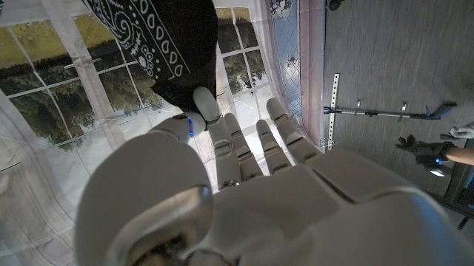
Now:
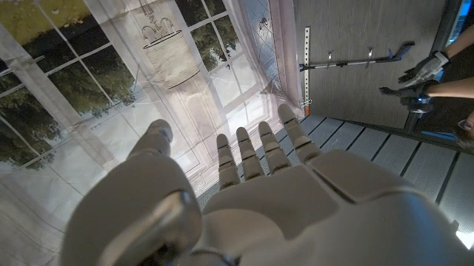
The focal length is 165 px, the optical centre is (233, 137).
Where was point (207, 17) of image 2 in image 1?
[240, 48]
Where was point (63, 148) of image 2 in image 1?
[92, 137]
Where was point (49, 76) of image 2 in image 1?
[99, 74]
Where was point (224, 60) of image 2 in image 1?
[249, 87]
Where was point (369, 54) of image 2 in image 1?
[403, 108]
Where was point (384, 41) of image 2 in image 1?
[420, 97]
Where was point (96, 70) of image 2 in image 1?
[137, 76]
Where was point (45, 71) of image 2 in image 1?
[98, 70]
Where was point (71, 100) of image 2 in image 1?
[110, 96]
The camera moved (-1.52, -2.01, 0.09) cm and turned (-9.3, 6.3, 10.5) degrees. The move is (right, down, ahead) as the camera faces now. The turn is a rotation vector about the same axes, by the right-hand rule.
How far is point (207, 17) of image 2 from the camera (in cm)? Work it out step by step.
In image 1: (240, 48)
Lens distortion: small, but non-square pixels can throw off triangulation
Depth ≈ 49.8 cm
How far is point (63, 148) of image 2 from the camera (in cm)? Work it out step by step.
In image 1: (92, 137)
Lens distortion: small
Corrected for the turn = (92, 137) rotated by (9.3, -6.3, -10.5) degrees = (57, 139)
Shift in y = 139 - 148 = -9 px, too small to triangulate
Depth ≈ 39.4 cm
